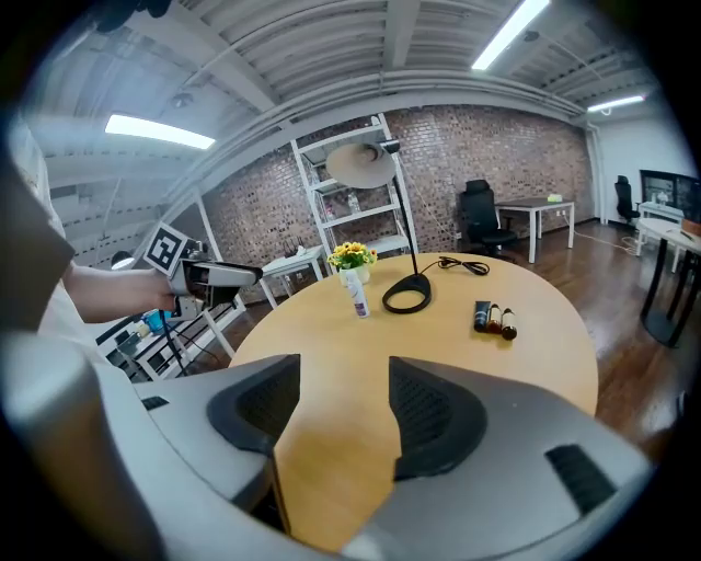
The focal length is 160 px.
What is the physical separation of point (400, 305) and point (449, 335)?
181 mm

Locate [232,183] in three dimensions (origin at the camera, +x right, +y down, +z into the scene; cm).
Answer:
(-195.9, -156.8, 227.4)

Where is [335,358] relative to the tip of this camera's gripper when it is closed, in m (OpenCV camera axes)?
(-0.020, 0.139, 0.248)

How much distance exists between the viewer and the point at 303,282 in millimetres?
2792

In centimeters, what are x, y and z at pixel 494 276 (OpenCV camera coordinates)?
(47.8, 0.5, 43.2)

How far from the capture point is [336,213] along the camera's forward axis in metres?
2.330

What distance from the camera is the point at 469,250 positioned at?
229.4 centimetres

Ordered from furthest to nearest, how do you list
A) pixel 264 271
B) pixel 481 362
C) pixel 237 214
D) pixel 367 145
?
pixel 237 214, pixel 264 271, pixel 367 145, pixel 481 362

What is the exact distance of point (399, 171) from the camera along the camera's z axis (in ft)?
4.957

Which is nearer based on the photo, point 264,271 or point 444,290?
point 444,290

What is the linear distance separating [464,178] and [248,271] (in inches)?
115.13

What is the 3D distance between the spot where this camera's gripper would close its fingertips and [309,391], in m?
0.265

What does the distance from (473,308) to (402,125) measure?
105.53 inches

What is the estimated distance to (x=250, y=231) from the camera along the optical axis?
8.441 ft

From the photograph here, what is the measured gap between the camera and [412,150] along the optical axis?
75.44 inches

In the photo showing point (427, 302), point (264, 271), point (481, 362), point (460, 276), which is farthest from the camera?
point (264, 271)

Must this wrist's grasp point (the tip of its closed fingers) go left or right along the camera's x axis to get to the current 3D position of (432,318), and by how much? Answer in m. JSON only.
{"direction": "right", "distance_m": 0.219}

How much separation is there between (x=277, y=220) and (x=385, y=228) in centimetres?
168.9

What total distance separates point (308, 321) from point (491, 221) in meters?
2.557

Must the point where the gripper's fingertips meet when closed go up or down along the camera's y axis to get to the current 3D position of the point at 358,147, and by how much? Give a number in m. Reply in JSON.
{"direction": "up", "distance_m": 0.327}

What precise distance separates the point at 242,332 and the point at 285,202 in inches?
83.93

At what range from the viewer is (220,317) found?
269.9cm

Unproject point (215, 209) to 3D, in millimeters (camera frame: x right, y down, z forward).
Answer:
(-2445, -1210, 2456)

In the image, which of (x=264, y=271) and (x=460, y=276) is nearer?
(x=460, y=276)

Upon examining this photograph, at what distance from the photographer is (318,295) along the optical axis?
0.734m

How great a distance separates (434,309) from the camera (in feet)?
1.330

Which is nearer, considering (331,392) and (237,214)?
(331,392)
